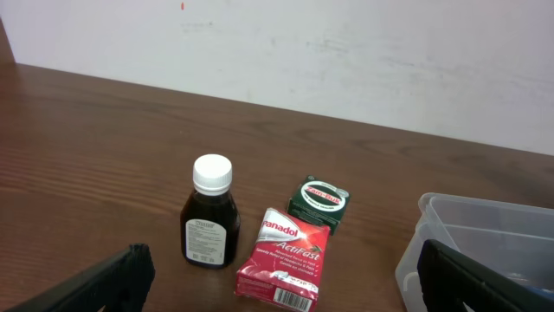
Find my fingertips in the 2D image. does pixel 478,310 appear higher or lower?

Lower

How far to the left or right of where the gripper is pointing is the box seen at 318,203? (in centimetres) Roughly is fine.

Right 5 centimetres

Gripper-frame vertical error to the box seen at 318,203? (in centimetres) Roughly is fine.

Down 12 centimetres

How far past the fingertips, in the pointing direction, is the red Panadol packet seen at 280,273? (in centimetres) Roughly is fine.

10 centimetres

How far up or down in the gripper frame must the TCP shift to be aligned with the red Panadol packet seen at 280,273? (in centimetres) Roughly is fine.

Down 12 centimetres

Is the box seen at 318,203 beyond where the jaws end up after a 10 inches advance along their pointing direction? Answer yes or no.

No

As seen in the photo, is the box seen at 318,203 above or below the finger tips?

Above

